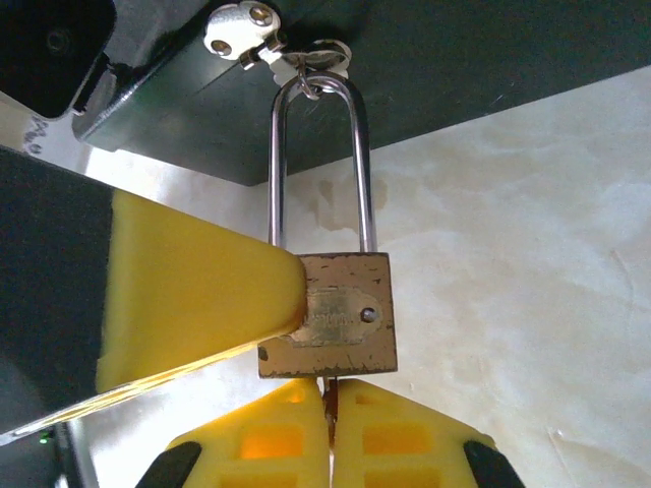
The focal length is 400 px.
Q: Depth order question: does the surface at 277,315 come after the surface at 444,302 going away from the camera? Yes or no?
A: no
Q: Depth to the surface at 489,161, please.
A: 12.5 cm
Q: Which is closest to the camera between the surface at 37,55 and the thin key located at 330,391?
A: the thin key located at 330,391
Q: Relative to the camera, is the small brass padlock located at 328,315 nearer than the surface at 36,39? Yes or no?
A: yes
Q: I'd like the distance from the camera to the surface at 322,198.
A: 17.8 cm
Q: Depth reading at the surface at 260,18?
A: 9.0 cm
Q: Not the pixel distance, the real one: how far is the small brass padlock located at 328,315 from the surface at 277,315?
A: 1.3 cm
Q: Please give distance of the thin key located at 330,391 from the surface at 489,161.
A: 8.7 cm
